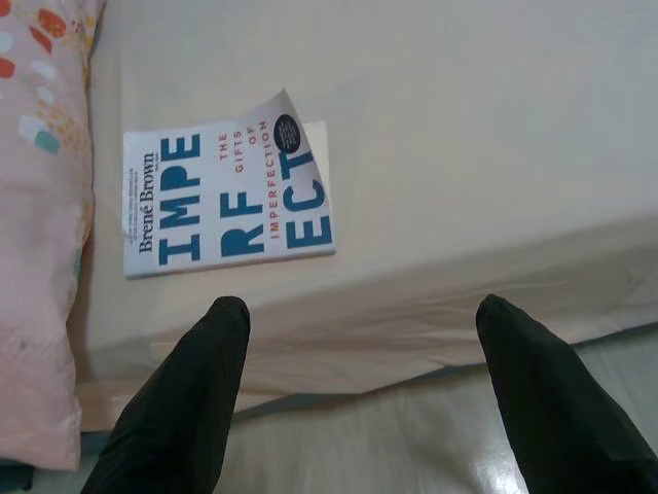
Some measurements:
How far from the camera would you say the surface at column 336, row 101 is? Answer in a sentence.

Along the camera's viewing axis, the surface at column 336, row 101 is 42.8 cm out.

Pick the farther one: the surface at column 538, row 103 or the surface at column 340, row 464. Answer in a sentence.

Seen from the camera, of the surface at column 538, row 103 and the surface at column 340, row 464 the further one is the surface at column 340, row 464.

Depth to the surface at column 220, row 436, please. Answer in a sentence.

The distance between the lens and the surface at column 220, row 436 is 7.9 cm.

